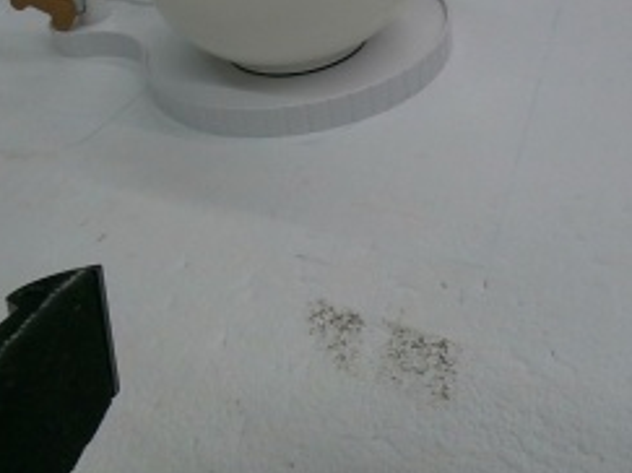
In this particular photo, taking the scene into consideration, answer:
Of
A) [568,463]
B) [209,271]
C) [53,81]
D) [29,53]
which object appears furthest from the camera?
[29,53]

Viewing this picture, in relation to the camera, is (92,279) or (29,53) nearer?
(92,279)

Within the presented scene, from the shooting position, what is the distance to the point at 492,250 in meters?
0.196

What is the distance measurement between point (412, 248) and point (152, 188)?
0.118 meters

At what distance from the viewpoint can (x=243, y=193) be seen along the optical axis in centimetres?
23.7

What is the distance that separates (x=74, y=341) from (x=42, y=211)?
19.0cm

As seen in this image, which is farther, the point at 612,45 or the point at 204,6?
the point at 612,45

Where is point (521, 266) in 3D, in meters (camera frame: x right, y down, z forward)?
(0.069, 0.010, 0.189)

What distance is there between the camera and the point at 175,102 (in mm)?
279

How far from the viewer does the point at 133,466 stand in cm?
15.5

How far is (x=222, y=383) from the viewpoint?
0.171 metres

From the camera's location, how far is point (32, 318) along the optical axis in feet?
0.230

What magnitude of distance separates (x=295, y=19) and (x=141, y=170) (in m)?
0.095

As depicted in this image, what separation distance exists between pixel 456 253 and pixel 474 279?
13 millimetres

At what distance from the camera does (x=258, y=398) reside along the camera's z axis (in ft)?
0.543

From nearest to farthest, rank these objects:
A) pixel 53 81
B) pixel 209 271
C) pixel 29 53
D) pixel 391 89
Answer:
pixel 209 271 < pixel 391 89 < pixel 53 81 < pixel 29 53

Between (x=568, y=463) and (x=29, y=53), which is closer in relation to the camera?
(x=568, y=463)

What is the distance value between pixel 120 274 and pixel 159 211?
0.116 ft

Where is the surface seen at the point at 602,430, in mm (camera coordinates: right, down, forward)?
(75, 51, 145)

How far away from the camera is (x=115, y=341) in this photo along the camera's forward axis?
7.42 inches

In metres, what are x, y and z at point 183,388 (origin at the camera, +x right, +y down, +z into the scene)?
(-0.041, 0.047, 0.172)

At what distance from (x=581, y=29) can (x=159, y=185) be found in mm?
231

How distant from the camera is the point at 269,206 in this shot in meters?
0.230
